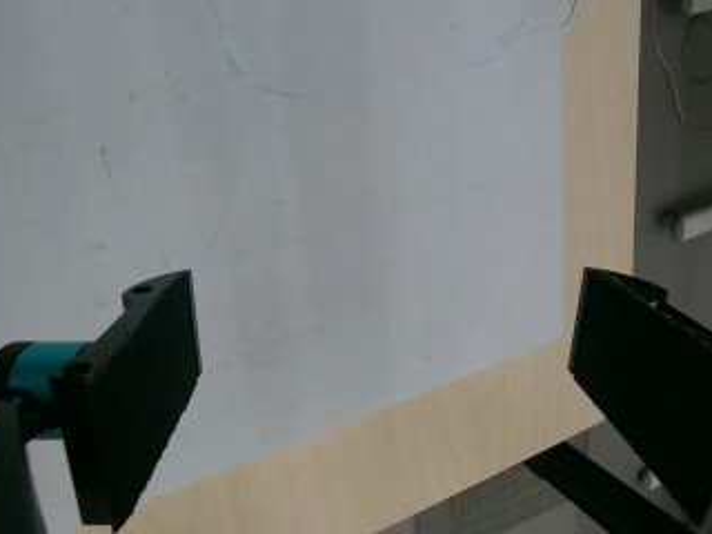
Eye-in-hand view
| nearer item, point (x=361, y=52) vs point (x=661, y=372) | Point (x=661, y=372). |
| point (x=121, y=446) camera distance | 0.068m. |
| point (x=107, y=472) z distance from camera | 0.064m. |
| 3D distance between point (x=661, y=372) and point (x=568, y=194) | 0.315m. |
